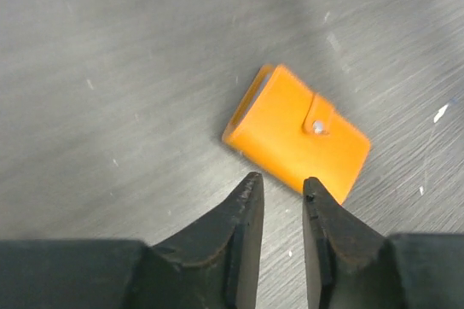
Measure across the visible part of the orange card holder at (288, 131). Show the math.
Actual size ≈ 7.1 cm
Edges: (274, 175), (326, 99)
Apparent size = √((326 - 274)² + (175 - 99)²) = 92 px
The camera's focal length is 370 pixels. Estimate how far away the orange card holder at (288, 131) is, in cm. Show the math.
Depth = focal length · actual size / apparent size = 370 · 7.1 / 92 = 28.6 cm
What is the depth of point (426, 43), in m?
0.39
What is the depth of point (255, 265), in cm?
12.3
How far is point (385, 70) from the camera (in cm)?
36.0
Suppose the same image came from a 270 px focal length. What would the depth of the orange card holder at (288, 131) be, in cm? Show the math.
Depth = focal length · actual size / apparent size = 270 · 7.1 / 92 = 20.8 cm
